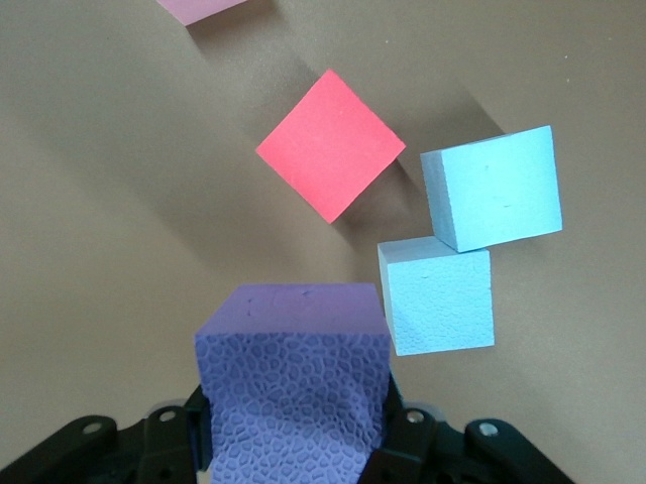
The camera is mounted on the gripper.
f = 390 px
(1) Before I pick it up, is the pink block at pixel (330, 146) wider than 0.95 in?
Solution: yes
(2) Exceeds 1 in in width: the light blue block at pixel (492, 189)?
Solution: yes
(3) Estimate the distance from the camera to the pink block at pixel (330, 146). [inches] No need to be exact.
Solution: Close to 9 in.
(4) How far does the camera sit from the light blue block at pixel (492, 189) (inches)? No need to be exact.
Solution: I'd estimate 9 in.
